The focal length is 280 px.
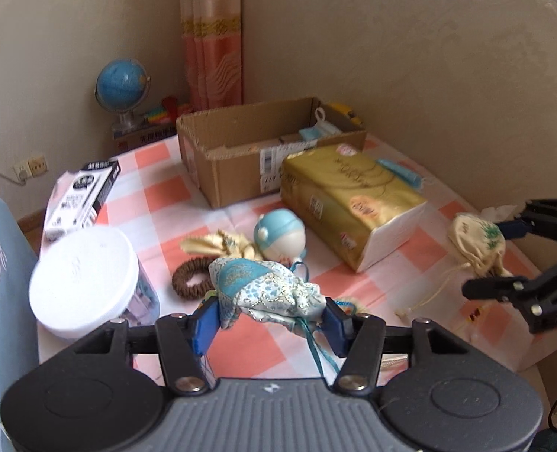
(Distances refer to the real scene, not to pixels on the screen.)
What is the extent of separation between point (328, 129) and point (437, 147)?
0.628 ft

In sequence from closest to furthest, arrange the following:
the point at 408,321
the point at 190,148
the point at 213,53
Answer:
the point at 408,321 < the point at 190,148 < the point at 213,53

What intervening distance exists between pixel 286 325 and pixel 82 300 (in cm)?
13.6

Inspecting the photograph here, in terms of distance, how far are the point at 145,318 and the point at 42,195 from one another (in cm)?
128.7

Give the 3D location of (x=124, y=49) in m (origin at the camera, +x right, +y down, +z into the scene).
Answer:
(-0.626, -0.738, 0.837)

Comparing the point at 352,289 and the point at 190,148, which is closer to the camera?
the point at 352,289

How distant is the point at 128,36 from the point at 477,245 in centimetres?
127.3

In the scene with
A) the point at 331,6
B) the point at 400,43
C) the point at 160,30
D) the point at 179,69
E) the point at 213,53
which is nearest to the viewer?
the point at 400,43

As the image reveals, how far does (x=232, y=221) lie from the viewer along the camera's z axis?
30.5 cm

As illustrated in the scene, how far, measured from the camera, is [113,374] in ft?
0.176

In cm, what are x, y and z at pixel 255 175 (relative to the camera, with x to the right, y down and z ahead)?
(-2.5, -5.6, 30.7)

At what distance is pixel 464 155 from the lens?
1.146 feet

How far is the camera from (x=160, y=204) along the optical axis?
0.324 metres

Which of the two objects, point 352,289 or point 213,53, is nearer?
point 352,289

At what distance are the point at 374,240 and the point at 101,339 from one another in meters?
0.211

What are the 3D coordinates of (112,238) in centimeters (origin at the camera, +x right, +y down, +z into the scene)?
(-12.9, 0.9, 18.8)

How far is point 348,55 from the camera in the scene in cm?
46.5

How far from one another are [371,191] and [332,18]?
445 millimetres

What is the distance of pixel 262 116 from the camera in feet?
1.330

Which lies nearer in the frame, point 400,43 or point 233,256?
point 233,256

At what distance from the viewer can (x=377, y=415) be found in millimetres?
46

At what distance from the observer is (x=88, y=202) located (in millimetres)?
295

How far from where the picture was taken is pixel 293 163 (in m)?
0.285
